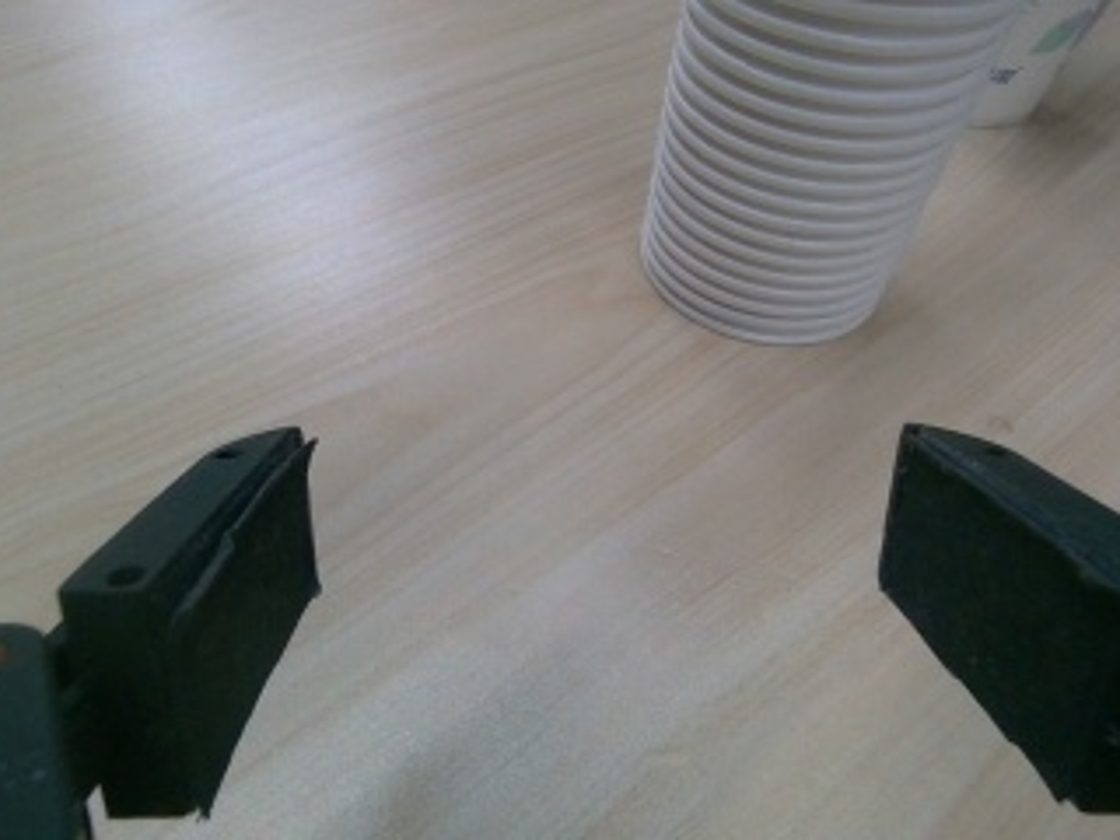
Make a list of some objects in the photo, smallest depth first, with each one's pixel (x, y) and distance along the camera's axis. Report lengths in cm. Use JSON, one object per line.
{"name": "white paper cup stack", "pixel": [803, 145], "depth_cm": 16.7}
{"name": "white patterned paper cup", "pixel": [1044, 33], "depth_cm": 26.5}

